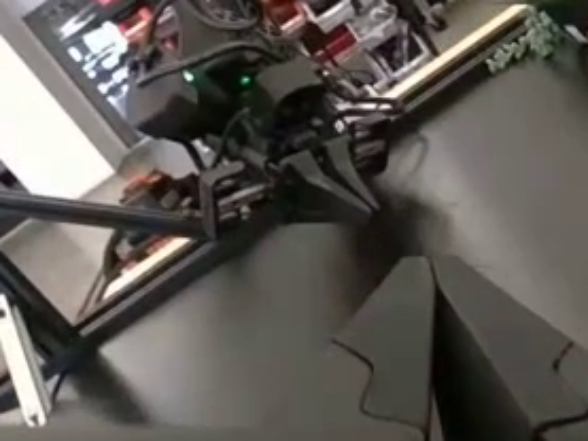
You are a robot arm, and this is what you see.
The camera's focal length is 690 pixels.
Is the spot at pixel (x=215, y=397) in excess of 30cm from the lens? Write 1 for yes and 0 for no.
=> 1
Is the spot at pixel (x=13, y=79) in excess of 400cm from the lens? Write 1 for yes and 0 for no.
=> 1
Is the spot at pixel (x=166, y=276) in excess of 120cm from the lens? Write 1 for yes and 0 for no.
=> 0
